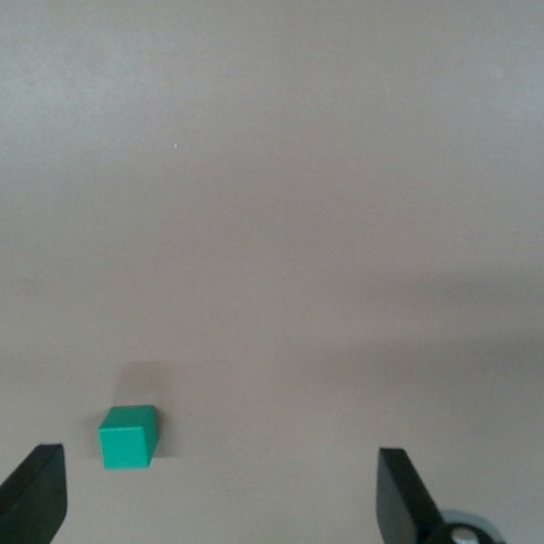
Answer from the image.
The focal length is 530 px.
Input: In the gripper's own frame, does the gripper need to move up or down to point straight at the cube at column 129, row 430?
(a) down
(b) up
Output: a
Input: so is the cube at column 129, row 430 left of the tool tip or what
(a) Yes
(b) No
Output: a
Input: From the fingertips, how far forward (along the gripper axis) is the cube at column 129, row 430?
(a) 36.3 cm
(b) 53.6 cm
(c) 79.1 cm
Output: a
